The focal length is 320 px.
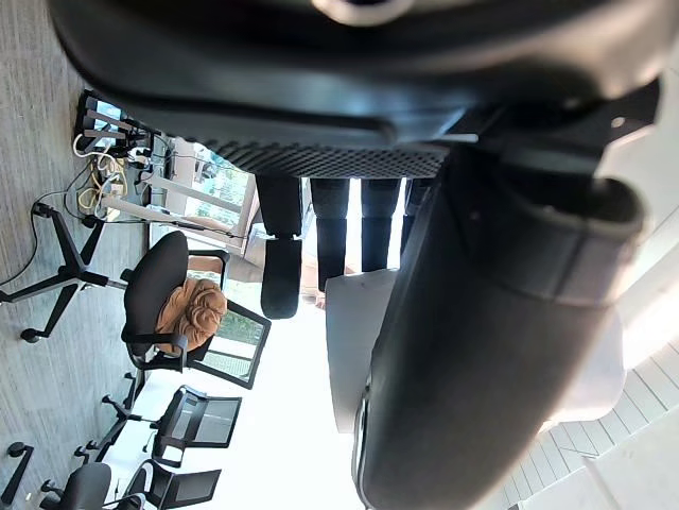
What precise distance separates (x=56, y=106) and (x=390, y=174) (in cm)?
158.0

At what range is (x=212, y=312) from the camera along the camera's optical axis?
1595mm

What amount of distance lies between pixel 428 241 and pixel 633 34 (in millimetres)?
35

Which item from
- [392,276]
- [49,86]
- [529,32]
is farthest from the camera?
[49,86]

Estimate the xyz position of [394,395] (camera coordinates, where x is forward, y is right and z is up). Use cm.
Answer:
(6.3, 0.8, -2.5)

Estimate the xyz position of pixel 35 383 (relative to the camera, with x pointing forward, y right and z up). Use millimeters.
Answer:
(1460, -1509, -530)

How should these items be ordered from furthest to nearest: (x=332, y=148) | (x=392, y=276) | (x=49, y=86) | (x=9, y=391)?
(x=9, y=391) → (x=49, y=86) → (x=392, y=276) → (x=332, y=148)

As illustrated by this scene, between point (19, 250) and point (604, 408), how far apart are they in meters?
1.69

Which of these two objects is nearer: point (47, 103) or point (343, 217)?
point (343, 217)

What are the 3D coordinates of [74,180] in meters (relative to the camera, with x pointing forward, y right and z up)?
(1.322, -1.182, 0.381)

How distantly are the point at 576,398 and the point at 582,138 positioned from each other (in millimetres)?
120

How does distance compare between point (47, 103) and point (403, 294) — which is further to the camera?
point (47, 103)

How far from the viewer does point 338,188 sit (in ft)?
0.45

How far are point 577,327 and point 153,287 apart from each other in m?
1.50

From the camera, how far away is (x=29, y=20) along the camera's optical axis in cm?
87.4

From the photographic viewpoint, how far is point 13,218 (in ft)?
3.52

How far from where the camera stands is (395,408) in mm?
64

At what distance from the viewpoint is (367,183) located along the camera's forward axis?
0.450 feet

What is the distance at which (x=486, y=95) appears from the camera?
0.136 feet

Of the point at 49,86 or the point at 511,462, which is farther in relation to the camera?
the point at 49,86

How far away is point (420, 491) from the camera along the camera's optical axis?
7.1 cm

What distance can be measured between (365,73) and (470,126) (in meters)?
0.02

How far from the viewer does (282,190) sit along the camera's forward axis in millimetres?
130
